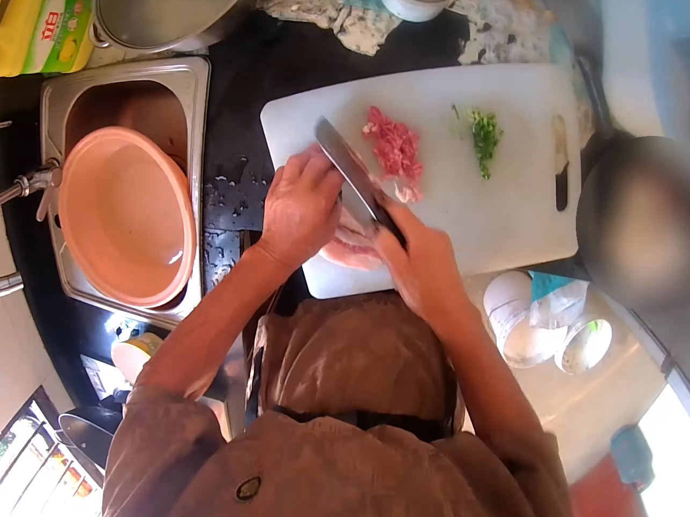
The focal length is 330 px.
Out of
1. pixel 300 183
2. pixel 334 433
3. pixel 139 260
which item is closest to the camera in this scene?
pixel 334 433

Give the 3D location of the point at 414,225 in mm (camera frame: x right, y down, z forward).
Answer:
(70, -33, 324)

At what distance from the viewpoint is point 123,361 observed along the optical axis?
0.505m

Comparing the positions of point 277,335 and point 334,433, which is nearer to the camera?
point 334,433

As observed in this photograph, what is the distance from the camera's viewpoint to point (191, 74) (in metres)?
0.365

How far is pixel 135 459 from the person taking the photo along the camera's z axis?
20.1 cm

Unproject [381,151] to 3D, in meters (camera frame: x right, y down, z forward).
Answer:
(0.046, -0.132, 0.391)

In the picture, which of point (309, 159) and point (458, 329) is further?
point (309, 159)

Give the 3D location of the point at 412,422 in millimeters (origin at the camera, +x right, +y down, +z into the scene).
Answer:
(87, 200, 363)

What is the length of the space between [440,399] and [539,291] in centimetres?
68.4

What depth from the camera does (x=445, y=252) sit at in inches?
12.48

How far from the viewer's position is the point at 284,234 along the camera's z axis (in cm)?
36.1

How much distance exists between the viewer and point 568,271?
922 millimetres

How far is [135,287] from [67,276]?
0.185 meters

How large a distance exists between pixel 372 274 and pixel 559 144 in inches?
13.55

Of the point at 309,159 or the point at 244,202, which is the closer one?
the point at 309,159

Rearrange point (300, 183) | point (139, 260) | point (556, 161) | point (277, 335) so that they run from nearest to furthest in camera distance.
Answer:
point (300, 183)
point (556, 161)
point (277, 335)
point (139, 260)

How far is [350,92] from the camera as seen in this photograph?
14.82 inches

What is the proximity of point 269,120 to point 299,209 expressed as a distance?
141 mm

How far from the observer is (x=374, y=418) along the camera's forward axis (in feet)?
1.149

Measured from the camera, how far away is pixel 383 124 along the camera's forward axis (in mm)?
376

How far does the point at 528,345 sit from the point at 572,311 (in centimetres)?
46.2

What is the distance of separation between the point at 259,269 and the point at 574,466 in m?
3.204
